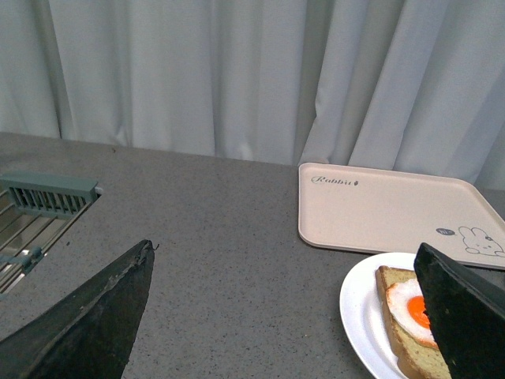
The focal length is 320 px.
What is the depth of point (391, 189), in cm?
65.9
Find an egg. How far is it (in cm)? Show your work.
Position in the image: (398, 291)
Edges: (400, 283), (417, 341)
Size in pixels = √((417 − 400)² + (341 − 283)²) = 60 px
Physical size ≈ 7.1 cm
Distance from the camera = focal length × physical size ÷ size in pixels = 320 × 7.1 ÷ 60 = 37.9 cm
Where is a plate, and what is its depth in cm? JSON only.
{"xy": [360, 303], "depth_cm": 38.7}
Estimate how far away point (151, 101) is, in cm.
68.2
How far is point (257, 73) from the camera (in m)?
0.621
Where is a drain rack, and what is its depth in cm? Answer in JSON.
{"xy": [41, 204], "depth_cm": 62.1}
